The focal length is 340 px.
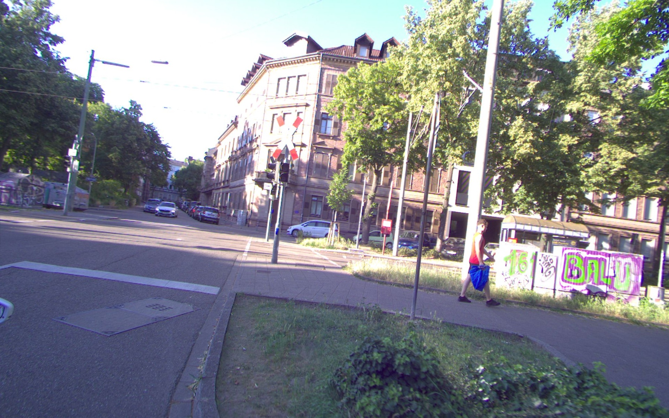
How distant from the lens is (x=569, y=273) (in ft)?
28.7

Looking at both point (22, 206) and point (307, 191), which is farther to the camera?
point (307, 191)

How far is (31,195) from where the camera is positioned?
18.8m

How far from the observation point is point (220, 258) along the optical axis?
32.0 feet

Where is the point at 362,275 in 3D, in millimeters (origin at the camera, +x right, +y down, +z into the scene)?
(710, 1444, 9116)

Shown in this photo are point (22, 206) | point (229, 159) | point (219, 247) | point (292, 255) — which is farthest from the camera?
point (229, 159)

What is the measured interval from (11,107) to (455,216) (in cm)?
3892

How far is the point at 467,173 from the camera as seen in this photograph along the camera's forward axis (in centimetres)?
3338

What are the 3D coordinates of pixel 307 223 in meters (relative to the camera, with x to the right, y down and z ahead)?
(-2.42, 0.39, 28.84)

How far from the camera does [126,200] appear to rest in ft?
143

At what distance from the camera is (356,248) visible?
20320mm

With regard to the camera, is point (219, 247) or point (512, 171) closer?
point (219, 247)

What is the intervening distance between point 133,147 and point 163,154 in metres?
4.49

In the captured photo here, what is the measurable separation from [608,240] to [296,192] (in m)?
30.8

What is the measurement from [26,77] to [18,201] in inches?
304

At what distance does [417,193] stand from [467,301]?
2617 centimetres

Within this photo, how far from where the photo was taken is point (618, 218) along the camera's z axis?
3353 centimetres

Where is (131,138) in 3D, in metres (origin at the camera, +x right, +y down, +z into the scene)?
(-25.84, -9.76, 43.38)

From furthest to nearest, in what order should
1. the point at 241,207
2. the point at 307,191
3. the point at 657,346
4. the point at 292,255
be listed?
the point at 241,207, the point at 307,191, the point at 292,255, the point at 657,346

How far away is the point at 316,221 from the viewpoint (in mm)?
29047

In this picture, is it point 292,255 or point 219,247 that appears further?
point 292,255

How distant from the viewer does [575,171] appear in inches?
716

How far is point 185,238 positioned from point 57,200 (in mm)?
13781
